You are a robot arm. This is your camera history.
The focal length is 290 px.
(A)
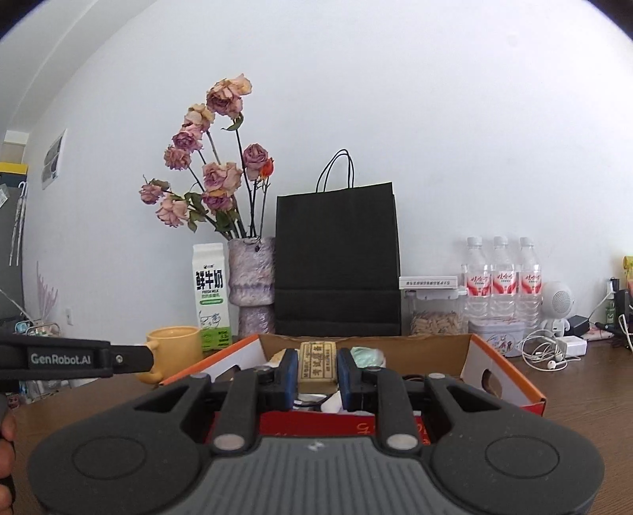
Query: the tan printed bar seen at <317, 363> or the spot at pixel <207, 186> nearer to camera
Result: The tan printed bar seen at <317, 363>
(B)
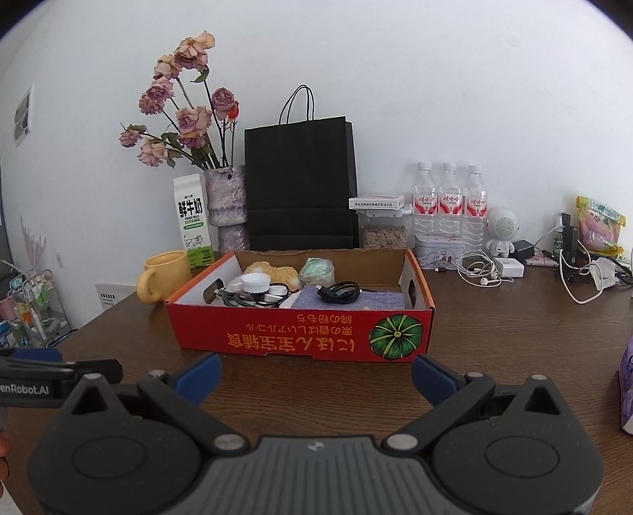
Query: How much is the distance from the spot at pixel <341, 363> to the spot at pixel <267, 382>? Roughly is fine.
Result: 9 cm
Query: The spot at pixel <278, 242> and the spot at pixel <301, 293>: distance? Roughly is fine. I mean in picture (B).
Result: 32 cm
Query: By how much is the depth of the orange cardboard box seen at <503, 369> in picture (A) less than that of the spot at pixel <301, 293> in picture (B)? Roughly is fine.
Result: 15 cm
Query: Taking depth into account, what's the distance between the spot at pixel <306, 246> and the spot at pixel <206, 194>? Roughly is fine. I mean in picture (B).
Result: 33 cm
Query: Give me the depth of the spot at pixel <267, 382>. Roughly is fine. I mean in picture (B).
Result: 31 cm
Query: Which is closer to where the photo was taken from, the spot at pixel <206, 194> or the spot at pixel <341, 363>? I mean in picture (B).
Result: The spot at pixel <341, 363>
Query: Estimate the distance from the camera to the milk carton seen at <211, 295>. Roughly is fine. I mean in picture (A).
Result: 60 cm
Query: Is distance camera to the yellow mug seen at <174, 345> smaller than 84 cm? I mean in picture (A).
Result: Yes
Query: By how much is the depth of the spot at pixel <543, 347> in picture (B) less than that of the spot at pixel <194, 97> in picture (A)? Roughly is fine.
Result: 48 cm
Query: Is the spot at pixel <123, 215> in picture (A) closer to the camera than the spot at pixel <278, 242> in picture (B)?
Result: No
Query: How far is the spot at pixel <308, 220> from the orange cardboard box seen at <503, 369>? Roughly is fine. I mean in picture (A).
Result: 45 cm
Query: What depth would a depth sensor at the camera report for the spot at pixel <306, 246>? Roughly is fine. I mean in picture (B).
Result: 68 cm
